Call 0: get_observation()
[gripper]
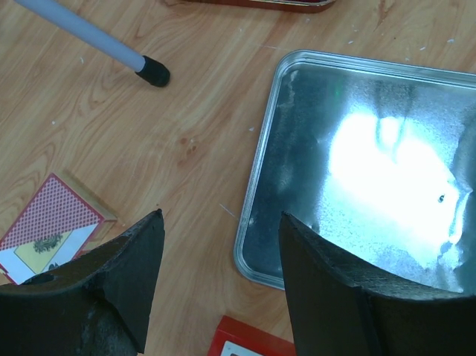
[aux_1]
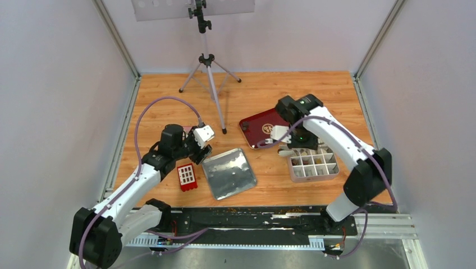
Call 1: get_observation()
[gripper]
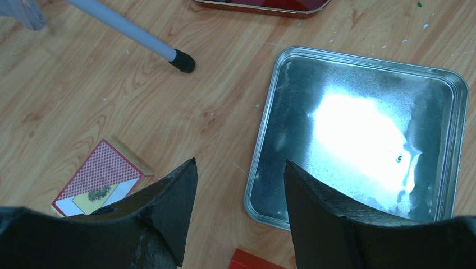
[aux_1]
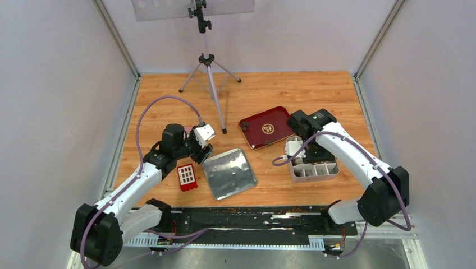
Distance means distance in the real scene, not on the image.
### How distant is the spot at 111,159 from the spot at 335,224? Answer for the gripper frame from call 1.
about 24.9 cm

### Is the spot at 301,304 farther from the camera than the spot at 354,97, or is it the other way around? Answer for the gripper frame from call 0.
the spot at 354,97

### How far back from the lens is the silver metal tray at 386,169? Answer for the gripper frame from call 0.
about 24.8 cm

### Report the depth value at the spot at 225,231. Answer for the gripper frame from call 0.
about 25.8 cm

